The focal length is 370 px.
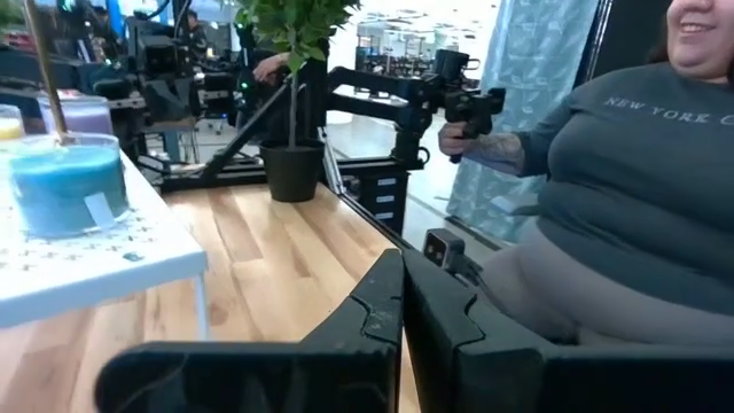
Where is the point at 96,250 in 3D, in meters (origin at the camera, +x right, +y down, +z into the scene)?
(-0.131, 0.020, 0.177)

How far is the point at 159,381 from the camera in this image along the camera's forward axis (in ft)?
0.116

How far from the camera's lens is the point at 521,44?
1.978 meters

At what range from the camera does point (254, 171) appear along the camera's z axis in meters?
0.732

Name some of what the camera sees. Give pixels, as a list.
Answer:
- person (642, 196)

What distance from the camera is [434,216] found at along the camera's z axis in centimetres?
242.7

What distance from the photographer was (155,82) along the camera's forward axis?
543mm

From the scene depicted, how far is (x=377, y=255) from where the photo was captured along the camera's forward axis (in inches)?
19.55

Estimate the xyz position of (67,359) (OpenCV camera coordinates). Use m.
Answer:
(-0.254, 0.125, 0.307)

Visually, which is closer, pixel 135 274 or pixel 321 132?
pixel 135 274

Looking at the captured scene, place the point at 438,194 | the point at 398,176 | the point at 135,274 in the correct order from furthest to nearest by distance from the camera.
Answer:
1. the point at 438,194
2. the point at 398,176
3. the point at 135,274

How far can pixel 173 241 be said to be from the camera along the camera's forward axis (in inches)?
7.47

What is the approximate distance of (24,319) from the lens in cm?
14.5

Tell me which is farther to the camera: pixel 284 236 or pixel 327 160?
pixel 327 160

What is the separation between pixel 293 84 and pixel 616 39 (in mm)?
1948

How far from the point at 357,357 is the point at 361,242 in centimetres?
49.1

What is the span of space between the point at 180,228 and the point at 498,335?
0.621 feet

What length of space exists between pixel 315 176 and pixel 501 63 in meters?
1.761
